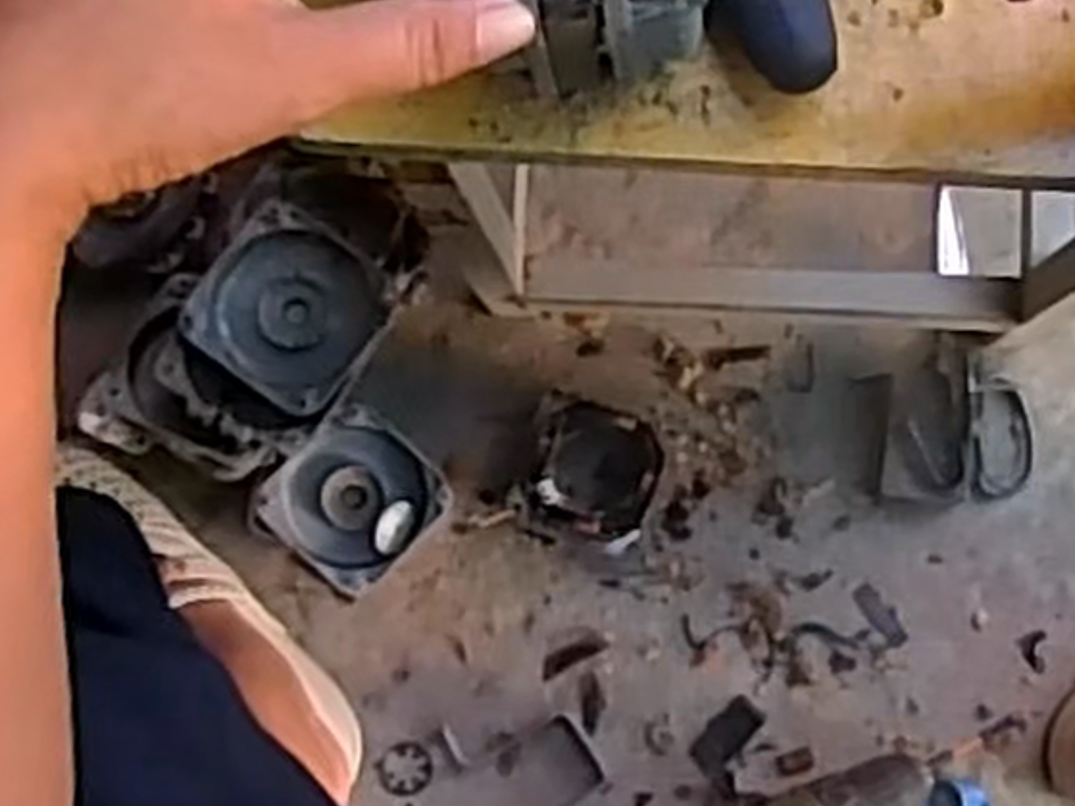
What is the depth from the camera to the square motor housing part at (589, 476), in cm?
85.7
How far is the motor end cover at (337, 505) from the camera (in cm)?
84.3
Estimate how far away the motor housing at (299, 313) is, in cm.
75.6
